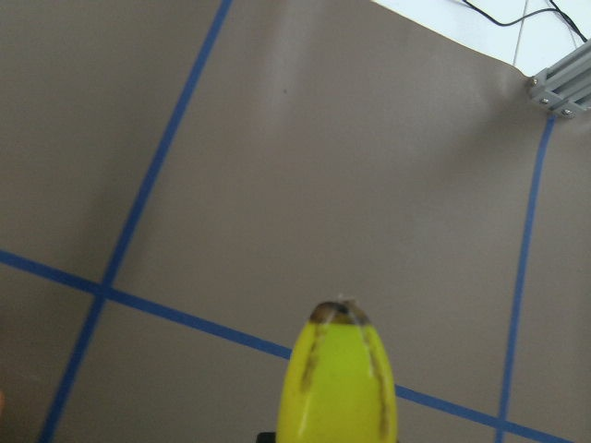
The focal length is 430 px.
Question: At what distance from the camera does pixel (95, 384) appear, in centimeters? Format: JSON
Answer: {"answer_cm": 36.2}

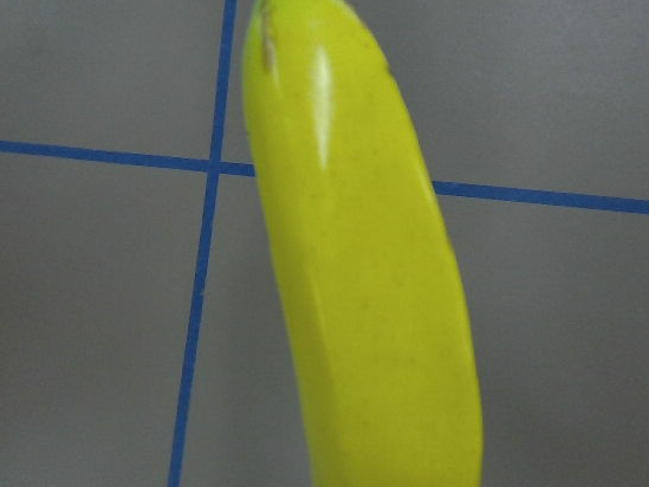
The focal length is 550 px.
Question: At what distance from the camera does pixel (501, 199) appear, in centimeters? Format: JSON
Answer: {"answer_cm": 40.1}

